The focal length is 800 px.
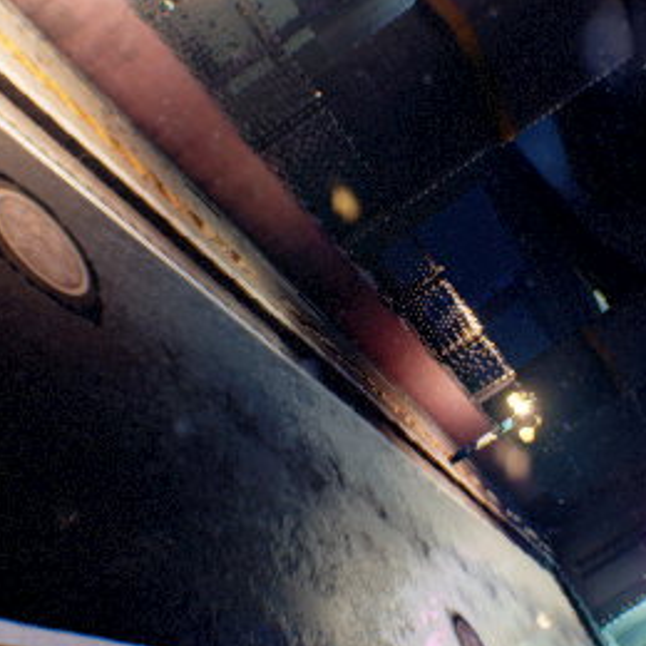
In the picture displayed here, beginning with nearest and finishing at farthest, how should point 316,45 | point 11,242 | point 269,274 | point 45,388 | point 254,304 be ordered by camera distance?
point 45,388 < point 11,242 < point 254,304 < point 269,274 < point 316,45

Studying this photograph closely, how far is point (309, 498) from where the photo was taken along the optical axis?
28.8 feet

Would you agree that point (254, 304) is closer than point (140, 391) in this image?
No

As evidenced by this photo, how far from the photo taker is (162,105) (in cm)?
1091

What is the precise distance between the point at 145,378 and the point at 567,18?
11.1 metres

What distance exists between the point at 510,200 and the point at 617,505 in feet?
84.4

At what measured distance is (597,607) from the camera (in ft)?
82.6

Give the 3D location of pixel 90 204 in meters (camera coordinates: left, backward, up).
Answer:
(2.30, -8.42, 1.21)

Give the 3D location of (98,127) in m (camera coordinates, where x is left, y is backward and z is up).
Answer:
(2.52, -9.51, 2.26)

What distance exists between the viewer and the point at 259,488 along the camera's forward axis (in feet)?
25.3

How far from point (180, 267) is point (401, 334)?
7450mm

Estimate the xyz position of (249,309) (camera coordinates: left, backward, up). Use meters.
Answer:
(0.96, -11.36, 0.21)

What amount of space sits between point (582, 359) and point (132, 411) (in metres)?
20.3

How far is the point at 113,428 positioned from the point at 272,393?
13.2 feet

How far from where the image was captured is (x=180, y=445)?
678 cm

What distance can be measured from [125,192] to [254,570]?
473cm

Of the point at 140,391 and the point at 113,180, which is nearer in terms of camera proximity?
the point at 140,391

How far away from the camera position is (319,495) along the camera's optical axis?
913 cm

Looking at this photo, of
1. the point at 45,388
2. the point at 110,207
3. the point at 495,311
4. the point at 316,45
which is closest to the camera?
the point at 45,388

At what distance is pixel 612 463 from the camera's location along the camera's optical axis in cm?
5383

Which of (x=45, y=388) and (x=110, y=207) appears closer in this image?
(x=45, y=388)

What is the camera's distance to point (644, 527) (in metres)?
25.3

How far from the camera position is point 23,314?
19.3 ft
